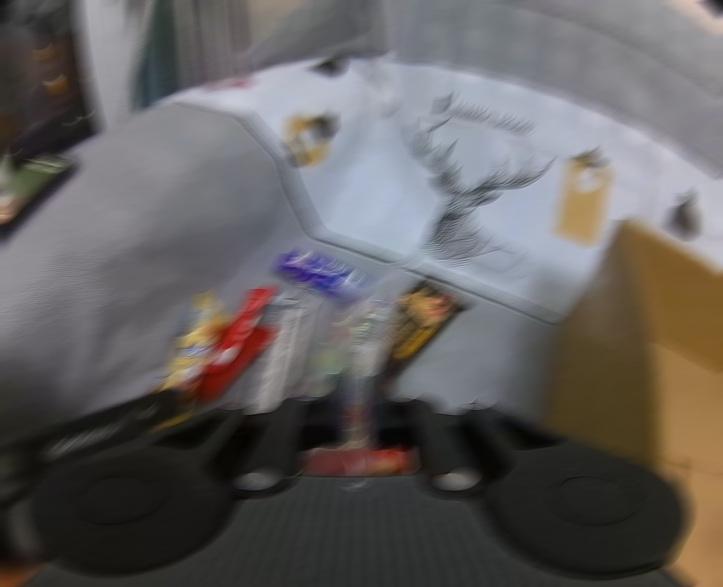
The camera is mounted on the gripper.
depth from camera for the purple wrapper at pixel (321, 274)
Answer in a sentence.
From where the picture was taken, the purple wrapper at pixel (321, 274) is about 31.0 cm away.
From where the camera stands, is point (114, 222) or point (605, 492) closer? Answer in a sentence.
Weighing point (114, 222) against point (605, 492) for camera distance, the nearer is point (605, 492).
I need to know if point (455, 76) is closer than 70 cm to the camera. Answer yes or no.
yes
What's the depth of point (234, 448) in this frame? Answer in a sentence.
Point (234, 448) lies at roughly 7.2 cm from the camera.
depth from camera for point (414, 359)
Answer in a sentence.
Measured from the camera, point (414, 359) is 27.5 cm away.
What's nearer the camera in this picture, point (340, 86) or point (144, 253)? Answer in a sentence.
Of point (340, 86) and point (144, 253), nearest the camera position is point (144, 253).
